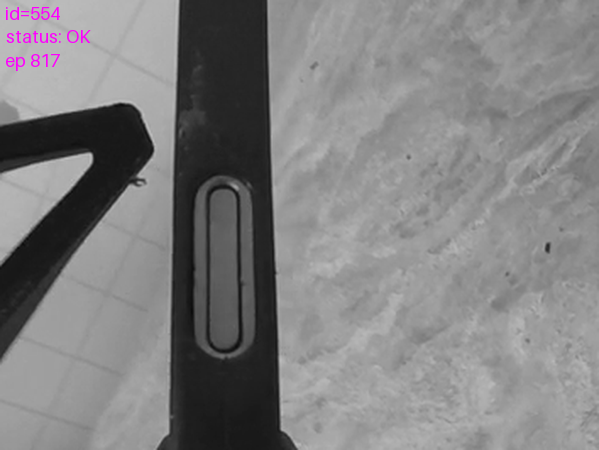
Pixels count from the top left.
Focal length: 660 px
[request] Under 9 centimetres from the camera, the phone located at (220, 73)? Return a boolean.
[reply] True
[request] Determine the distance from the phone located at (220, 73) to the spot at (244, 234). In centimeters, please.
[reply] Roughly 1.8 centimetres.
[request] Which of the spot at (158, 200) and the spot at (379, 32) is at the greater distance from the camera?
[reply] The spot at (158, 200).
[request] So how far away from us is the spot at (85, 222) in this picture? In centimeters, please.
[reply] Roughly 15.8 centimetres.
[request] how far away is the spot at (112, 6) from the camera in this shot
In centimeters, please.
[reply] Roughly 63.2 centimetres.
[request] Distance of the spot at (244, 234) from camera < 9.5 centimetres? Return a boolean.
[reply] True
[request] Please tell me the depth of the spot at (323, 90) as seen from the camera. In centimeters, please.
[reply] Roughly 50.4 centimetres.
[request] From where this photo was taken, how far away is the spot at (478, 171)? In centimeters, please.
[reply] Roughly 33.0 centimetres.
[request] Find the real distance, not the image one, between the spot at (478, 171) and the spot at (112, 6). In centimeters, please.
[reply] Roughly 44.6 centimetres.
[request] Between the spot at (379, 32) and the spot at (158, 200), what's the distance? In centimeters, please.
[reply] Roughly 30.2 centimetres.
